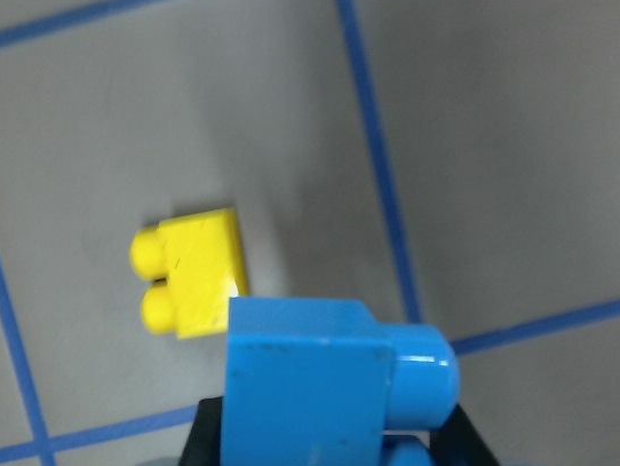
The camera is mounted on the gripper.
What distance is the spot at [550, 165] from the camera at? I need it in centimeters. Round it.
31 cm
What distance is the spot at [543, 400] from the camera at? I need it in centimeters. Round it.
32 cm
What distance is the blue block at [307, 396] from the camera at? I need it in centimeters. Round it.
12 cm
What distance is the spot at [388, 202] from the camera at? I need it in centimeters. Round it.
31 cm
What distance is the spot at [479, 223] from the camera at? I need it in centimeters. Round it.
31 cm
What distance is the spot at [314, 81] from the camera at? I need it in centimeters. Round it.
31 cm
